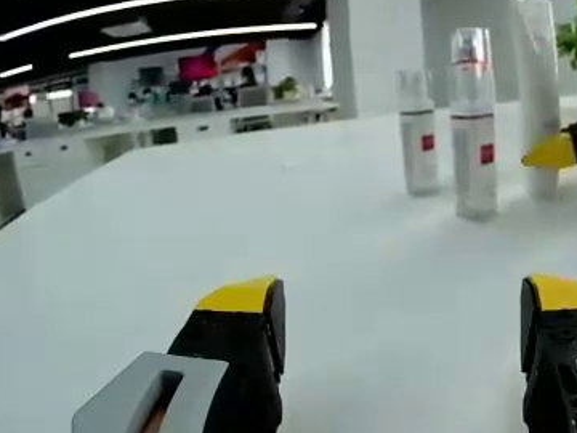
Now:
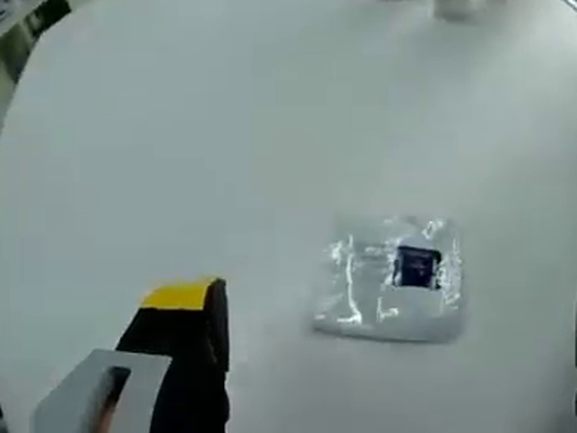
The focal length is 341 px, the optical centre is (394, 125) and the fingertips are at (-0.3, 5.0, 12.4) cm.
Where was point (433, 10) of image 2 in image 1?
[456, 208]
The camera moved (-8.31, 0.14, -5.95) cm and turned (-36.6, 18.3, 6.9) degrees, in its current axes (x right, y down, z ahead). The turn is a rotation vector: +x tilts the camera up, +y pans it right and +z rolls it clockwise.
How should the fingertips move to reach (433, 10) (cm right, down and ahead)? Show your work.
In image 1: (456, 208)
Lens distortion: small
With the camera's turn undone = (456, 208) rotated by (36.6, -18.3, -6.9) degrees = (339, -22)
Shift in x = 339 − 433 = -94 px
Pixels from centre = 339 − 394 = -55 px
Depth = (focal length × move right − pixels from centre × move ahead) / shift = (341 × (-8.31) − (-55) × (-5.95)) / (-94) = (-2833.71 − 327.25) / (-94) = -3160.96 / (-94) = 33.6 cm
Right of the camera ≈ 4.0 cm
Down from the camera ≈ -11.9 cm
Offset = (right, down, depth) − fingertips = (4.0, -11.9, 33.6) − (-0.3, 5.0, 12.4) = (4.3, -16.9, 21.2) cm
Is that point where the fingertips would close? no
